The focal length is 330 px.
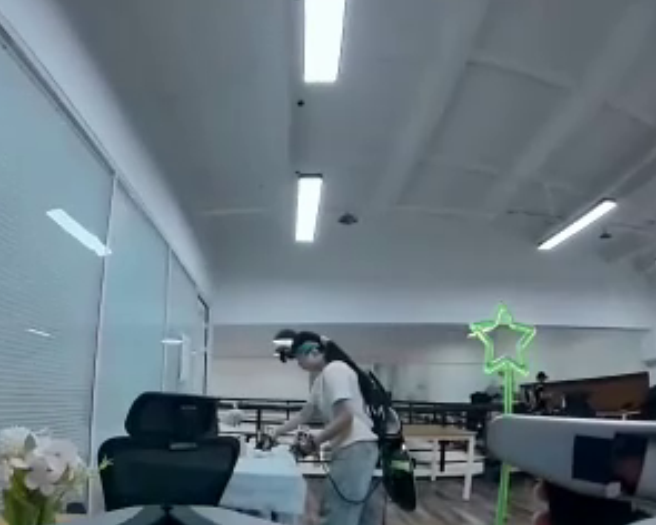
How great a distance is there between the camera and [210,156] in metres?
3.413

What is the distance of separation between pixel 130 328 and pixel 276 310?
3.100 metres

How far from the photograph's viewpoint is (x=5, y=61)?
77.4 cm

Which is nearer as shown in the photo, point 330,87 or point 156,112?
point 156,112

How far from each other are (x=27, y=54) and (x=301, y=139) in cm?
295.4

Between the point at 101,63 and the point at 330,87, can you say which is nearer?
the point at 101,63

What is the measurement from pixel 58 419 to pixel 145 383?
1.023 meters

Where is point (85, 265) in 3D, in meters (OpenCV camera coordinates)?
(-1.067, -0.031, 1.261)

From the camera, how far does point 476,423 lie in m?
5.680

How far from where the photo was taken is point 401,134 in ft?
12.693

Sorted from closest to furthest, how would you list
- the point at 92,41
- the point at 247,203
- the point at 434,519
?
1. the point at 92,41
2. the point at 434,519
3. the point at 247,203

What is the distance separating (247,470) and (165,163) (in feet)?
8.264

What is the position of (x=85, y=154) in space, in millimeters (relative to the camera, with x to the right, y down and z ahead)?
(-1090, -592, 1340)

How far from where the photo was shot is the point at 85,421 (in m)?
1.097

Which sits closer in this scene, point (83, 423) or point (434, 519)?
point (83, 423)

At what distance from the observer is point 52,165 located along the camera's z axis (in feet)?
3.443

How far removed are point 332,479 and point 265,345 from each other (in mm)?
3632

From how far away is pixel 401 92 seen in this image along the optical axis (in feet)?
10.895

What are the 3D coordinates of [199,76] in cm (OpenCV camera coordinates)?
(-91.1, -156.6, 256.5)

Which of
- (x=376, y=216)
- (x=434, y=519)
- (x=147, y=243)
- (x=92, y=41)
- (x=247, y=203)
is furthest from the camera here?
(x=376, y=216)

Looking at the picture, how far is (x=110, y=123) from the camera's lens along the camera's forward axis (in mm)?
1651

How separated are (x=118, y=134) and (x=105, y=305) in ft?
3.564

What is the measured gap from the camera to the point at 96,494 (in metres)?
1.040
